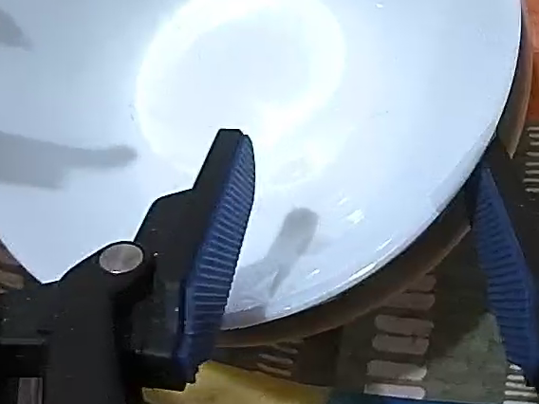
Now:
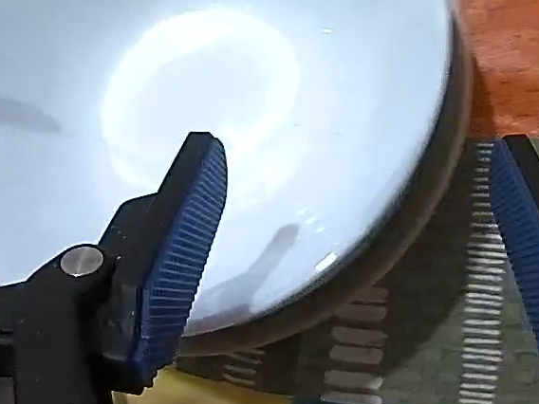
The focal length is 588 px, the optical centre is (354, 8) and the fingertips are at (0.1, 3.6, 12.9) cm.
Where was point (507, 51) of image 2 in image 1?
out of view
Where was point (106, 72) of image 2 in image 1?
[139, 48]
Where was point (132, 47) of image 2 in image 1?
[166, 22]
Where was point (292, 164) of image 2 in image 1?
[334, 148]
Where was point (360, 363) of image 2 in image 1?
[404, 353]
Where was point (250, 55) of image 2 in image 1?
[291, 32]
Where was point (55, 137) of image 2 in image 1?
[84, 118]
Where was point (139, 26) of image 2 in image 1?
out of view
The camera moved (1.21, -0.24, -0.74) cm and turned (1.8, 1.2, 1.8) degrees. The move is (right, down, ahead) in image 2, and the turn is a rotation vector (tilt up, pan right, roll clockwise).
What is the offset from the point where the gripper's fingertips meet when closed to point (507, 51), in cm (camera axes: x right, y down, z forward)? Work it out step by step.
Same point in image 1: out of view, so can't triangulate
Estimated depth: about 18.9 cm
Right of the camera = (x - centre x) * depth / focal length = (507 - 354) * 18.9 / 588 = 4.9 cm
Down from the camera = (y - centre y) * depth / focal length = (51 - 8) * 18.9 / 588 = 1.4 cm
Offset = (right, down, depth) - fingertips = (4.9, 1.4, 18.9) - (0.1, 3.6, 12.9) = (4.8, -2.2, 6.0) cm
Would closing now pinch that exact spot? no
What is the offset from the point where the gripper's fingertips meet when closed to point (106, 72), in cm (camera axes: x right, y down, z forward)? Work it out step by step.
Same point in image 1: (139, 48)
Lens distortion: too large to triangulate
Estimated depth: about 18.4 cm
Right of the camera: about -8.3 cm
Down from the camera: about 2.2 cm
Offset = (right, down, depth) - fingertips = (-8.3, 2.2, 18.4) - (0.1, 3.6, 12.9) = (-8.4, -1.4, 5.5) cm
Would closing now pinch that exact spot? no
